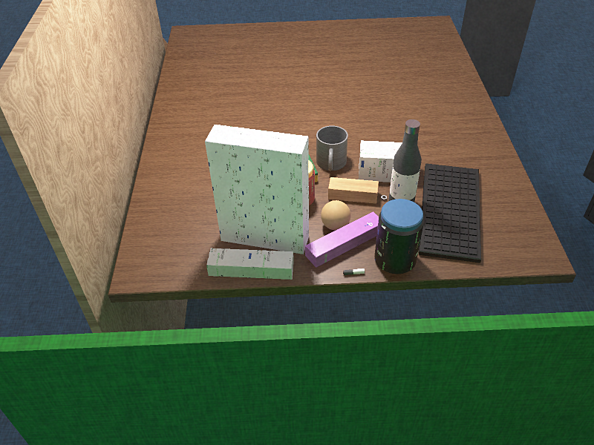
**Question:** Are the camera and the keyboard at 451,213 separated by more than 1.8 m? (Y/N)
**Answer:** N

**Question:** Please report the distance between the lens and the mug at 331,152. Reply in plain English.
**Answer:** The distance between the lens and the mug at 331,152 is 1.40 m.

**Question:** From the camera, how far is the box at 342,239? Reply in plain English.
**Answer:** Measured from the camera, the box at 342,239 is 1.25 m away.

